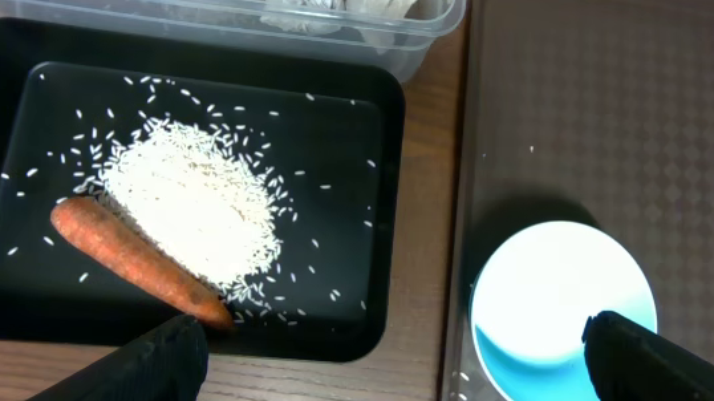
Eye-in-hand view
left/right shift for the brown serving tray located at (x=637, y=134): 20 cm right
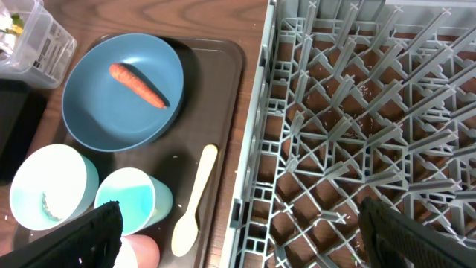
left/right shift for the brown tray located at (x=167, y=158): 11 cm left
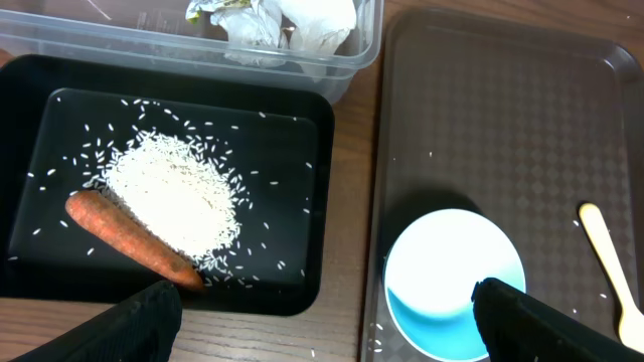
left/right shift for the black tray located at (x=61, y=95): 24 cm left
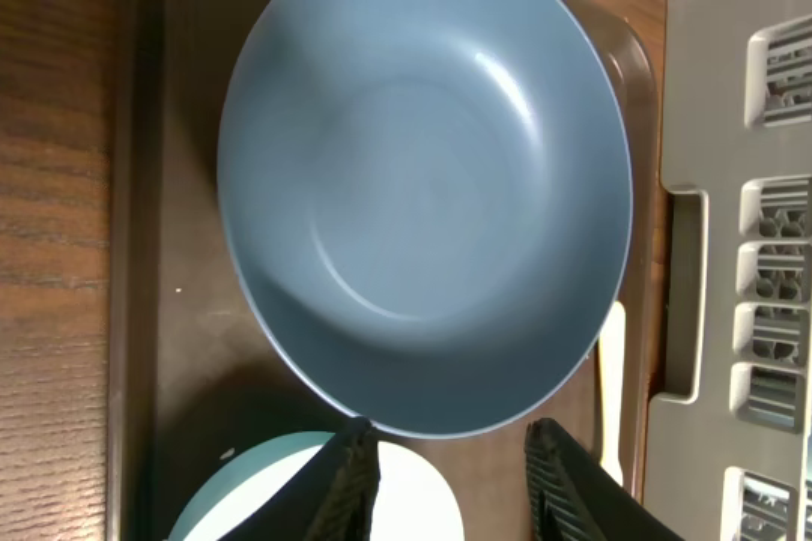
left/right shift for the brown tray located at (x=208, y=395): 9 cm left
